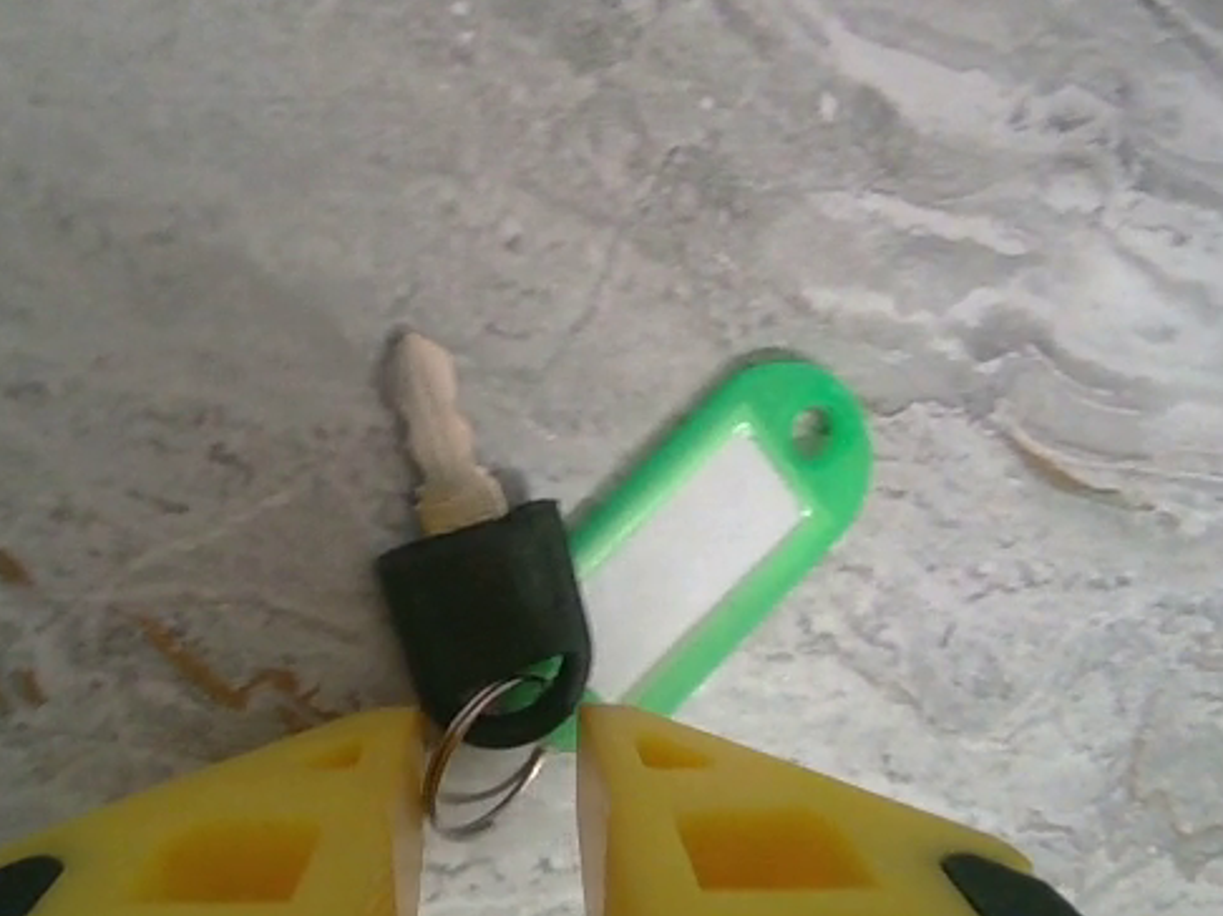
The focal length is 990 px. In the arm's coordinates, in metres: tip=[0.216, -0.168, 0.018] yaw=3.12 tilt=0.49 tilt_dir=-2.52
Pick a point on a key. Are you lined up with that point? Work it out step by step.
Key: pixel (476, 567)
Going straight down, the gripper lands at: (488, 753)
Gap right in the image ≈ -0.002 m
Gap up in the image ≈ 0.019 m
Image right, in the arm's axes = (cos(yaw), sin(yaw)) = (cos(3.12), sin(3.12)) = (-1.000, 0.022)
Image up, in the arm's axes = (-sin(yaw), cos(yaw)) = (-0.022, -1.000)
Move = gap right × image right + gap up × image up = -0.002 × (-1.000, 0.022) + 0.019 × (-0.022, -1.000) = (0.002, -0.019) m
Target = tip + move = (0.216, -0.168) + (0.002, -0.019) = (0.218, -0.187) m
Length of the move = √(0.002² + (-0.019)²) = 0.019 m
Lined up (within 0.02 m)? 0.019 < 0.02, so yes
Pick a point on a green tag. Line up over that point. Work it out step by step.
Green tag: pixel (710, 532)
Going straight down, the gripper lands at: (488, 753)
Gap right in the image ≈ 0.027 m
Gap up in the image ≈ 0.019 m
Image right, in the arm's axes = (cos(yaw), sin(yaw)) = (cos(3.12), sin(3.12)) = (-1.000, 0.022)
Image up, in the arm's axes = (-sin(yaw), cos(yaw)) = (-0.022, -1.000)
Move = gap right × image right + gap up × image up = 0.027 × (-1.000, 0.022) + 0.019 × (-0.022, -1.000) = (-0.027, -0.018) m
Target = tip + move = (0.216, -0.168) + (-0.027, -0.018) = (0.189, -0.186) m
Length of the move = √((-0.027)² + (-0.018)²) = 0.032 m
Lined up already (within 0.02 m)? 0.032 ≥ 0.02, so no
